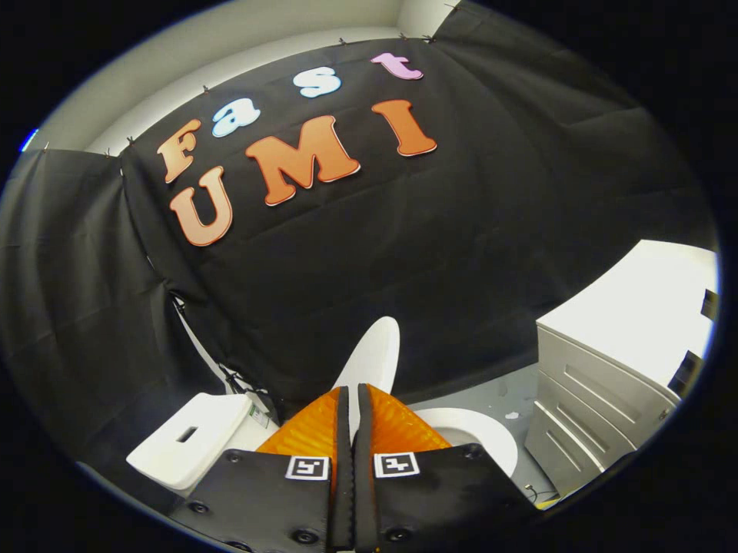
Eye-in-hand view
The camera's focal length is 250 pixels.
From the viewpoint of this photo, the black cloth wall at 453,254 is 87.8 centimetres away.
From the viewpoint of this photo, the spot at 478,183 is 81.9 centimetres away.
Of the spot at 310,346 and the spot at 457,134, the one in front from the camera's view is the spot at 457,134.
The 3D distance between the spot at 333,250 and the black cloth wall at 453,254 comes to 43.3 centimetres.
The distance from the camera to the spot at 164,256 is 91.6 centimetres.
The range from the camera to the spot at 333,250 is 88.9 centimetres.
